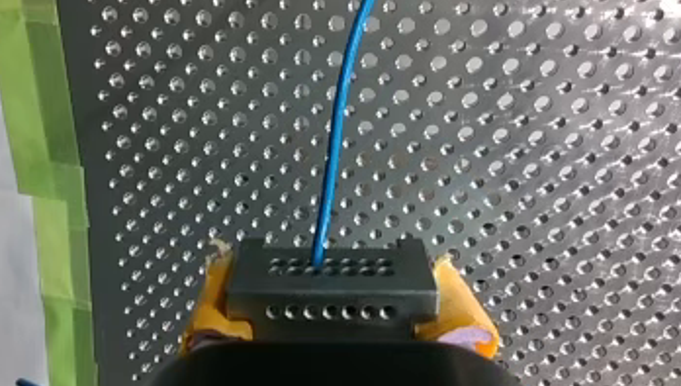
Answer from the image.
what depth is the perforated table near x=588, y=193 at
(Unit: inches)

14.1

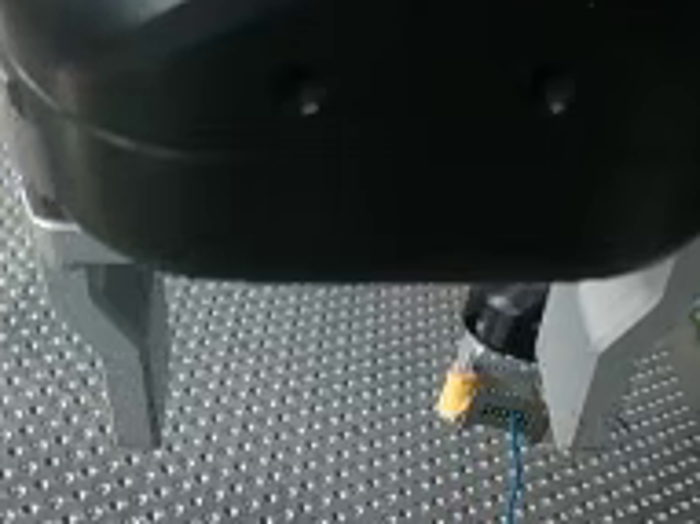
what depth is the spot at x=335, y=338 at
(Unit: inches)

30.9

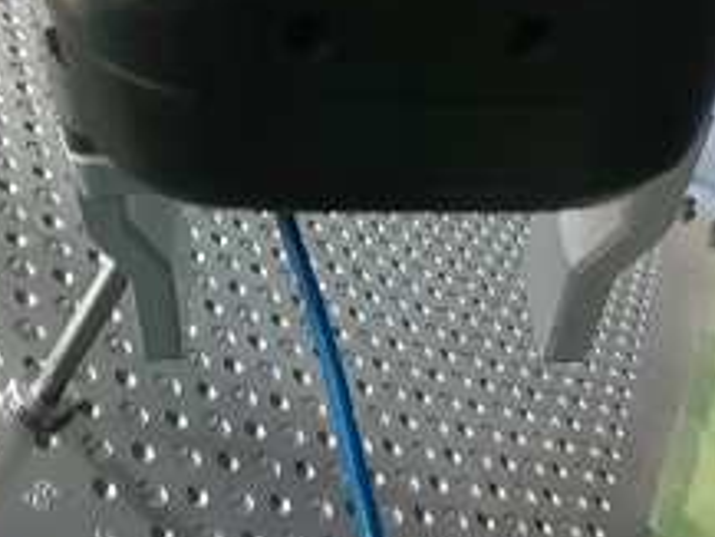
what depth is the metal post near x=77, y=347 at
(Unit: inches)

10.1

